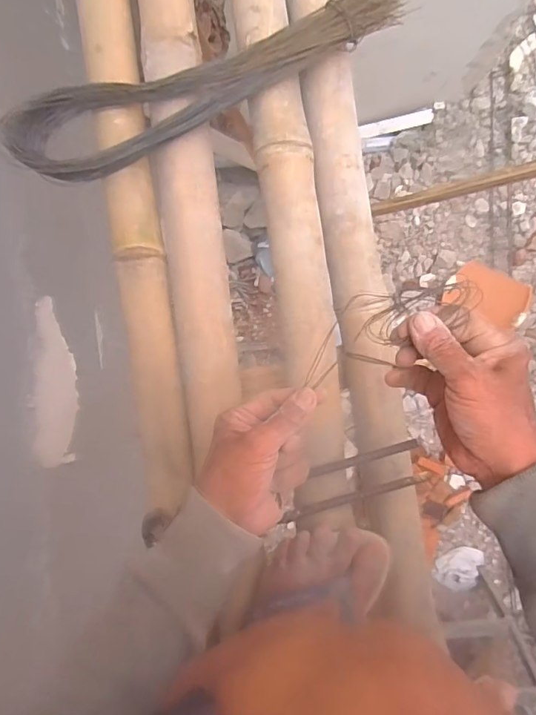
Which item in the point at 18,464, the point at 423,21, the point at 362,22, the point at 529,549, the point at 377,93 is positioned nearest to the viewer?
the point at 529,549

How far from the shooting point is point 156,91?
1.548 ft

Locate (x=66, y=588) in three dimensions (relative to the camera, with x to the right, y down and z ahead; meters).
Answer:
(-0.382, 0.440, 0.867)

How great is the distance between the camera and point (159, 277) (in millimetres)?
498

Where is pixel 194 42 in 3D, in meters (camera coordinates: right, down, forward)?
(-0.077, -0.331, 0.488)

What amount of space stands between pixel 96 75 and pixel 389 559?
1.931 feet

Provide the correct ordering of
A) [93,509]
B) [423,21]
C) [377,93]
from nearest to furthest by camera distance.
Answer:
[93,509]
[423,21]
[377,93]

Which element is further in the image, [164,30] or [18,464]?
[18,464]

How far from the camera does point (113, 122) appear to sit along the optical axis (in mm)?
479

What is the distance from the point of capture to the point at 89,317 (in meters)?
1.110

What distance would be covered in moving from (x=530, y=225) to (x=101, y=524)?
7.273 feet

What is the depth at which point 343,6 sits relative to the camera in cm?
45.2

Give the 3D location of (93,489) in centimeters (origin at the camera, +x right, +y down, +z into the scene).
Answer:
(-39.0, 29.8, 102.7)

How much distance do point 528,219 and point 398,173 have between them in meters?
0.654

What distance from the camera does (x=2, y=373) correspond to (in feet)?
2.757

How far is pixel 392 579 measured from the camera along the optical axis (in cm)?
48.6

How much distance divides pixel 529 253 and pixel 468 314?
2199 millimetres

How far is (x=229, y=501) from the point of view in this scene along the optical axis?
0.345m

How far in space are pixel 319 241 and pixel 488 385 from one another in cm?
25.1

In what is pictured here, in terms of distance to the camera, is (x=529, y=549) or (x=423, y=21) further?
(x=423, y=21)

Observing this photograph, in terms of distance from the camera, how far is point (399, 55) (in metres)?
1.898

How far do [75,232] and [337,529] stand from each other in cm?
88.0

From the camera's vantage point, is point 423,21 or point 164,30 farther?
point 423,21
